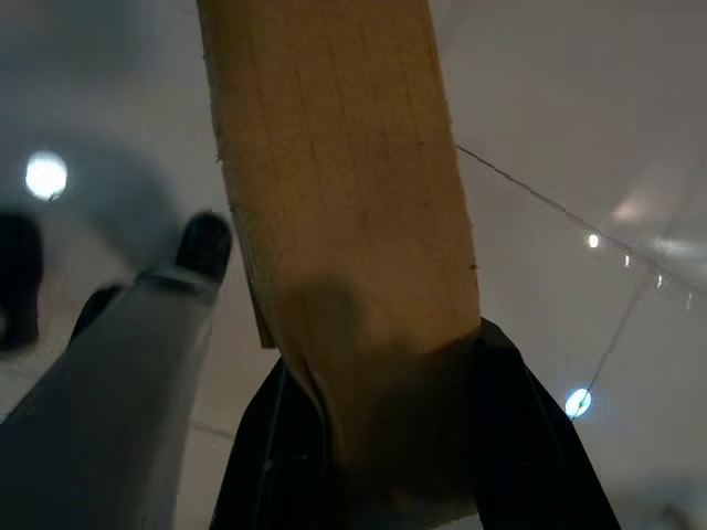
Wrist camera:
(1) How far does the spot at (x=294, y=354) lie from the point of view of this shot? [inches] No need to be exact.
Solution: 3 in
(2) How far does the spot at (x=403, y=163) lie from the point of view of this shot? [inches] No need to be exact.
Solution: 3 in
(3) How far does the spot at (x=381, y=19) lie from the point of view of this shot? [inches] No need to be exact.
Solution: 3 in
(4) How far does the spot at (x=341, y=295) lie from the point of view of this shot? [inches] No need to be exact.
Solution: 3 in
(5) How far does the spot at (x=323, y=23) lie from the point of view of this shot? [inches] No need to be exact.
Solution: 3 in
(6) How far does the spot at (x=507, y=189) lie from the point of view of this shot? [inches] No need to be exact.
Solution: 30 in
